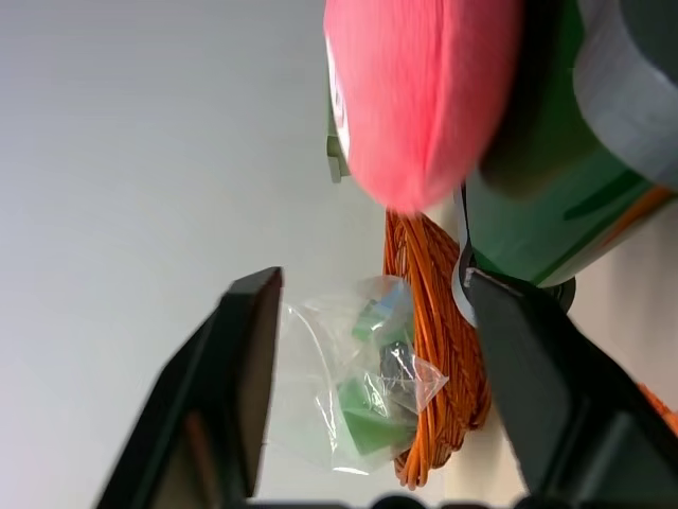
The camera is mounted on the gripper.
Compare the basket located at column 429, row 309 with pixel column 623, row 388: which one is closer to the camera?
Pixel column 623, row 388.
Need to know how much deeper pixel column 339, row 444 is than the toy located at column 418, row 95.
Close to 261mm.
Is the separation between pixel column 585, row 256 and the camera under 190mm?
Yep.
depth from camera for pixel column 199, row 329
It's roughly 78mm from the lens.
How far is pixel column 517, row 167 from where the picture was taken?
I'd estimate 102mm.
